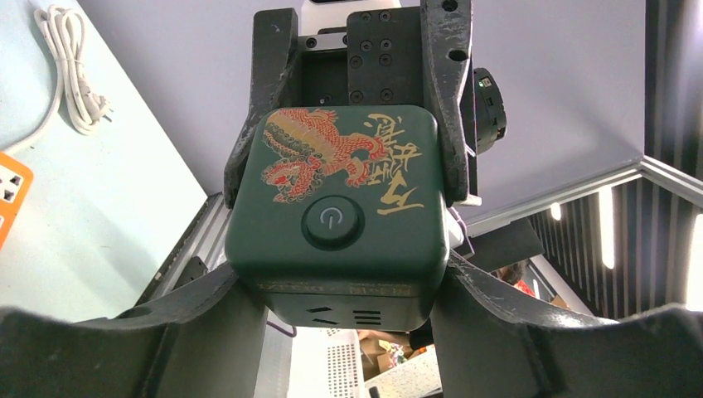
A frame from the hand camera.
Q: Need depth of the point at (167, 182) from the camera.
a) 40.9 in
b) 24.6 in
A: b)
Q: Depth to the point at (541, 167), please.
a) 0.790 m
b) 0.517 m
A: a)
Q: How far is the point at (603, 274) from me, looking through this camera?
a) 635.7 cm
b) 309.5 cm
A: b)
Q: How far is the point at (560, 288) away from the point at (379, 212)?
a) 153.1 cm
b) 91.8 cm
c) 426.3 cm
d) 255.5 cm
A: c)
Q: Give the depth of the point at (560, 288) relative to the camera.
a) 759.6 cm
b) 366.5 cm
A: b)
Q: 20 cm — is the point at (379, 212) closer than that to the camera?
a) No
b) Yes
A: b)
